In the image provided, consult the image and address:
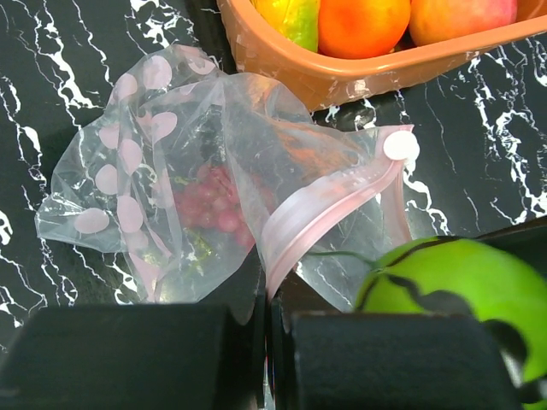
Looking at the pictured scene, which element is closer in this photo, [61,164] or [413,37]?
[413,37]

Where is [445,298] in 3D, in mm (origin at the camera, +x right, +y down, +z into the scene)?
(58, 31, 112)

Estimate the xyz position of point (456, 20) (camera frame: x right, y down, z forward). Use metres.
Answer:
(0.136, -0.140, 0.245)

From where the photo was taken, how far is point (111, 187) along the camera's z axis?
30.2 centimetres

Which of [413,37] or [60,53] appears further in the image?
[60,53]

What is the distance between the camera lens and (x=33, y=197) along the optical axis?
321 millimetres

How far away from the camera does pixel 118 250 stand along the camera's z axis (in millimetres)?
325

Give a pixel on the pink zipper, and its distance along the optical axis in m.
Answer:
(326, 201), 0.114 m

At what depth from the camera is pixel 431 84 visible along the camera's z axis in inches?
15.22

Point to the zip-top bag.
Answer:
(171, 196)

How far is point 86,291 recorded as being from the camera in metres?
0.328

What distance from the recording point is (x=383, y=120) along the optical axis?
0.377 metres

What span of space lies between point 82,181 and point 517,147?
1.612 feet

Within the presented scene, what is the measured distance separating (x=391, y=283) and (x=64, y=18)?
0.387 metres

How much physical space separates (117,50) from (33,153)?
5.14 inches

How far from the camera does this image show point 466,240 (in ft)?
0.439

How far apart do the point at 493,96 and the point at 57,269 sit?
523 mm

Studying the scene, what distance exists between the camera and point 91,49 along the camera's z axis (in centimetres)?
32.9

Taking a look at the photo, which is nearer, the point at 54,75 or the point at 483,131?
the point at 54,75
